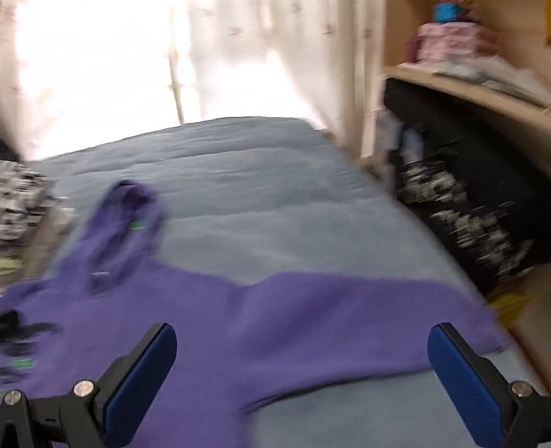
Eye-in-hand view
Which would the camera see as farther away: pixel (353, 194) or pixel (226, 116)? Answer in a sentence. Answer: I'd go with pixel (226, 116).
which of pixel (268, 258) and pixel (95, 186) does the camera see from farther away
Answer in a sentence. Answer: I think pixel (95, 186).
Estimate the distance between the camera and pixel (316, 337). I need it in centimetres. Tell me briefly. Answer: Around 34.5 centimeters.
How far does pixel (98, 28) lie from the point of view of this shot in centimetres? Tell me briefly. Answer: 94.6 centimeters or so.
